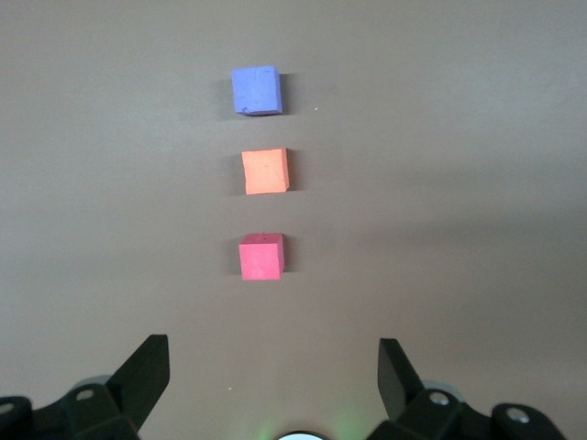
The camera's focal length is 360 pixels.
The distance from the fingertips to the red block at (261, 249) is 384 millimeters.
The purple block at (255, 84) sits 492 millimeters from the camera.
Centering the tool tip on the purple block at (255, 84) calls for a sideways translation of 47 millimeters to the left.
The off-center distance of the orange block at (266, 165) from the gripper centerline is 34 millimeters to the left.
The fingertips would draw even with the orange block at (266, 165) after a forward move of 364 millimeters.
